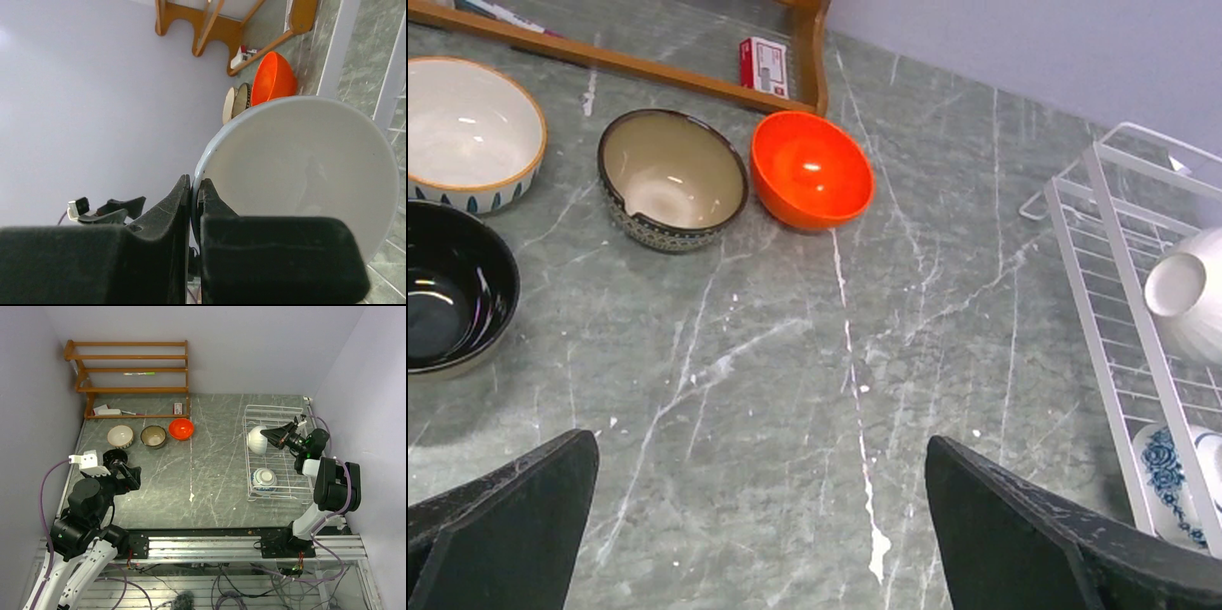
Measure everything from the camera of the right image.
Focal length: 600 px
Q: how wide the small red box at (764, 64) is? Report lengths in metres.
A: Something like 0.046 metres.
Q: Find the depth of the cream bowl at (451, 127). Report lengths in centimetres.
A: It's 42.6 centimetres away.
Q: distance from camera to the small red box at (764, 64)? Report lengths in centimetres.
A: Roughly 57.3 centimetres.
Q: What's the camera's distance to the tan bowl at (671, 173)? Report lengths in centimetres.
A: The camera is 47.9 centimetres from the tan bowl at (671, 173).
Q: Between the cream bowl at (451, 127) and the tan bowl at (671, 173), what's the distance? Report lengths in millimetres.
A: Looks like 160 millimetres.
